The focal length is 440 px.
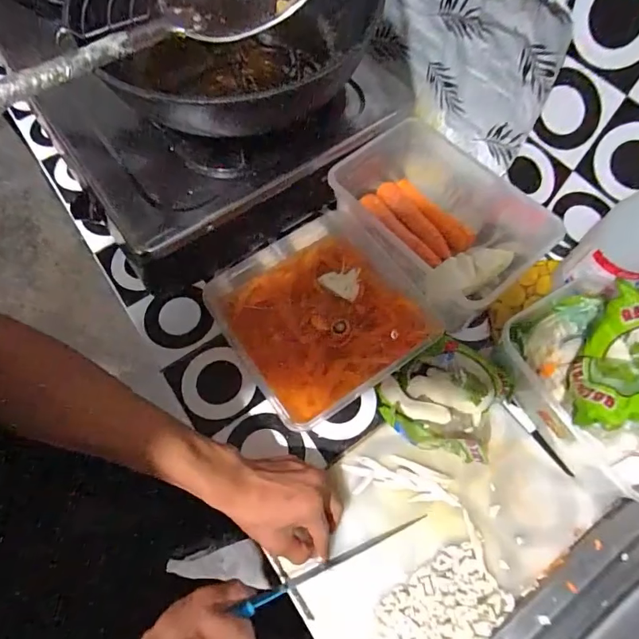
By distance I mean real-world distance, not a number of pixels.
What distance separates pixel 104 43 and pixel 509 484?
565 millimetres

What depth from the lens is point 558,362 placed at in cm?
46.6

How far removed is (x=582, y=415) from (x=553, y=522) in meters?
0.132

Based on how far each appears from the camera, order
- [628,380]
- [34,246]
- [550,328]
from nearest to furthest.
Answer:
[628,380] → [550,328] → [34,246]

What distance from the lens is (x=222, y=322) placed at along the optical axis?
0.509 m

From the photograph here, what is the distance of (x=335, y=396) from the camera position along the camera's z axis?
45.6 cm

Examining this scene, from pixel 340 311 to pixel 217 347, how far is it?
0.154 meters

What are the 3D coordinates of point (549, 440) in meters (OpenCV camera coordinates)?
(0.245, 0.129, 0.464)

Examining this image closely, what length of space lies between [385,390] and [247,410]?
156 mm

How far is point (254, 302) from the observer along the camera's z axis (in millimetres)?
520

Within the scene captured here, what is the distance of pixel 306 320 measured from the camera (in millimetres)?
499

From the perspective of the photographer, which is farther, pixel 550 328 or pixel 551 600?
pixel 550 328

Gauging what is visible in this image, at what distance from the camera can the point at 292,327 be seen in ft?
1.645

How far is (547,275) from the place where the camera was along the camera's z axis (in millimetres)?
544

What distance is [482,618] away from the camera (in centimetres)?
39.2

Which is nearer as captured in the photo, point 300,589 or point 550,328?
point 300,589

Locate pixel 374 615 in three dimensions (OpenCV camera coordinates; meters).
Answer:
(0.051, 0.274, 0.404)

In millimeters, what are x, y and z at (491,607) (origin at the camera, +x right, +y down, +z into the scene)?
(157, 263, 399)

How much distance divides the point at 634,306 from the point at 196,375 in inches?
17.94

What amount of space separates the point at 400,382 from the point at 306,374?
0.107 meters

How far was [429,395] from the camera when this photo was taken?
47.7cm

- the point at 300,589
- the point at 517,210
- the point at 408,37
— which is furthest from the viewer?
the point at 408,37

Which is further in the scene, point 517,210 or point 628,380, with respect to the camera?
point 517,210
